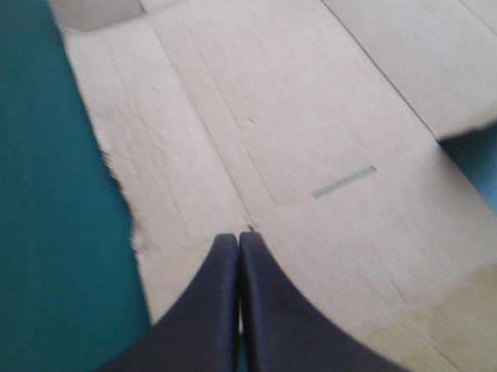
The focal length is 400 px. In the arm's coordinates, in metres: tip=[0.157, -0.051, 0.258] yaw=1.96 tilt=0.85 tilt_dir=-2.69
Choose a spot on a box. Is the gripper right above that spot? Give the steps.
Box: pixel (286, 126)
Going straight down, the gripper lands at: (261, 325)
Gap right in the picture ≈ 0.033 m
Gap up in the picture ≈ 0.170 m
Picture right, in the arm's axes = (cos(yaw), sin(yaw)) = (cos(1.96), sin(1.96)) = (-0.379, 0.925)
Picture up, in the arm's axes = (-sin(yaw), cos(yaw)) = (-0.925, -0.379)
Move = gap right × picture right + gap up × picture up = 0.033 × (-0.379, 0.925) + 0.170 × (-0.925, -0.379) = (-0.170, -0.034) m
New position = tip + move = (0.157, -0.051) + (-0.170, -0.034) = (-0.013, -0.085) m
Distance to move = √((-0.170)² + (-0.034)²) = 0.173 m
Lined up (within 0.02 m)? 0.173 ≥ 0.02, so no
